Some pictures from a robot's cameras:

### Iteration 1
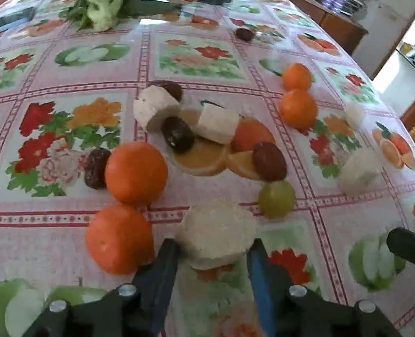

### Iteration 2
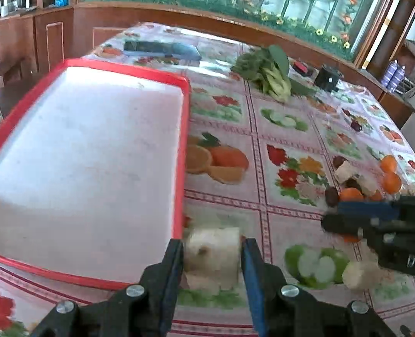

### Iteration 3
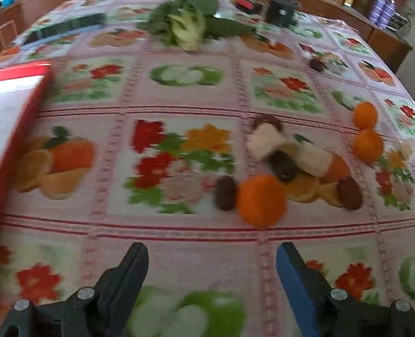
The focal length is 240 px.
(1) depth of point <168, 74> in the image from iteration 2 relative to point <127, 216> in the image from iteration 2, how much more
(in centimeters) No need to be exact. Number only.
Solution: 14

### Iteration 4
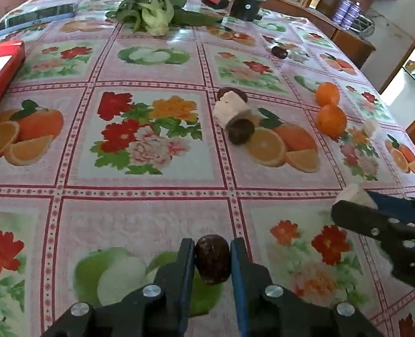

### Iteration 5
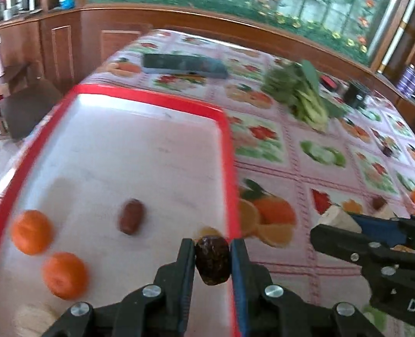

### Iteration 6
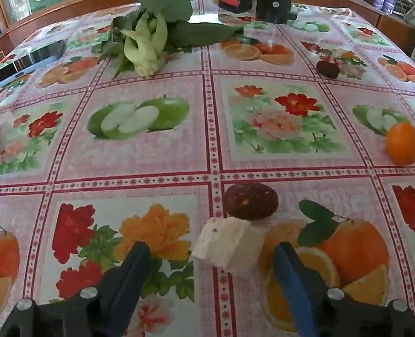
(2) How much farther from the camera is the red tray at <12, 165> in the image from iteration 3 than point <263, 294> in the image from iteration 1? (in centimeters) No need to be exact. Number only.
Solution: 8
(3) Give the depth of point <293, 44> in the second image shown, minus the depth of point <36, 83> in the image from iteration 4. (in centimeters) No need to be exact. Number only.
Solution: 97
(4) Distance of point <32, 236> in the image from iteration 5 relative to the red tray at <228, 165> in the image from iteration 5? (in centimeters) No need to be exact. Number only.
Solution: 19
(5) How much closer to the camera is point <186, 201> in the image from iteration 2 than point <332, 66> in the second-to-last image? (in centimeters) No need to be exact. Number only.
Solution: 94
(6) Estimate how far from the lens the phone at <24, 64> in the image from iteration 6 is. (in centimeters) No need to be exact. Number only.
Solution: 27
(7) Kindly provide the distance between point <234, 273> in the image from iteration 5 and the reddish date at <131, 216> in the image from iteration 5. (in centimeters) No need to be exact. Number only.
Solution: 12
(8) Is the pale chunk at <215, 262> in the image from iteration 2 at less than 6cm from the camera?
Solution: no
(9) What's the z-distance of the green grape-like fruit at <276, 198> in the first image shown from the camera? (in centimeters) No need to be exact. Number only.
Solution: 14
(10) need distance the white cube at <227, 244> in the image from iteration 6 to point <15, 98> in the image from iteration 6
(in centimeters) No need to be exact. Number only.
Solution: 32
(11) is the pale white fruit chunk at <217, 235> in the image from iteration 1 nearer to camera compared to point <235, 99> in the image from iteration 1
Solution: yes
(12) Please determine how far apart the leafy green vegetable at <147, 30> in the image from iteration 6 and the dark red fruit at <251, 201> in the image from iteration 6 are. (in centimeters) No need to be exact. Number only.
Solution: 21
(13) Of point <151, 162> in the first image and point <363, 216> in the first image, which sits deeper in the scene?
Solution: point <363, 216> in the first image
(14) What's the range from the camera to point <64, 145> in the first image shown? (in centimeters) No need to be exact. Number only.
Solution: 15
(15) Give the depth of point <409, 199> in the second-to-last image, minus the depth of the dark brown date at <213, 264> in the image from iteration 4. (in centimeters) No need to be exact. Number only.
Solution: 21
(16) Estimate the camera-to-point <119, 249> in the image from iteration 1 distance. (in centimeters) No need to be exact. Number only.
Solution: 10
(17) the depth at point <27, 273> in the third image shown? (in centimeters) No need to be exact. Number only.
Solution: 12
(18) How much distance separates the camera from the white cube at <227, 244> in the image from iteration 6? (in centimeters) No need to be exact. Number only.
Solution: 10
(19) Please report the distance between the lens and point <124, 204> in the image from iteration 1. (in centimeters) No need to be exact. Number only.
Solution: 12
